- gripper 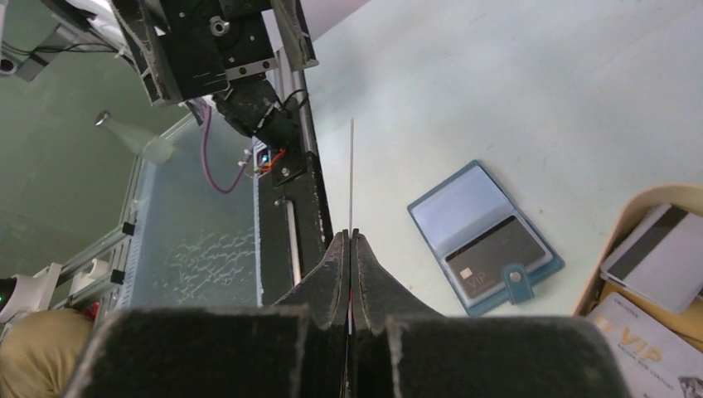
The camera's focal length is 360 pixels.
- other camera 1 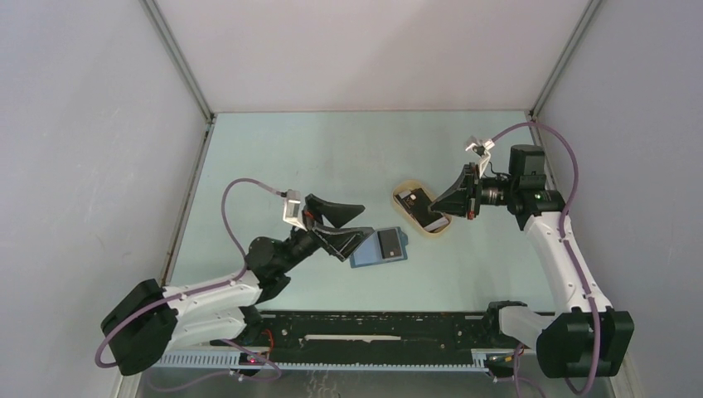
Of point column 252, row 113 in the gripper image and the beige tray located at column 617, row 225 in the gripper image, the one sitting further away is point column 252, row 113 in the gripper image.
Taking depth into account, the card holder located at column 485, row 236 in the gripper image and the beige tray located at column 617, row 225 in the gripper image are 0.120 metres apart.
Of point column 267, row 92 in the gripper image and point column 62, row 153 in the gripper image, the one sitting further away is point column 62, row 153 in the gripper image.
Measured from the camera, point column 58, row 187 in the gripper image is 1.352 metres away.
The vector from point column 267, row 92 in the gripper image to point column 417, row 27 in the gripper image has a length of 0.283 metres.
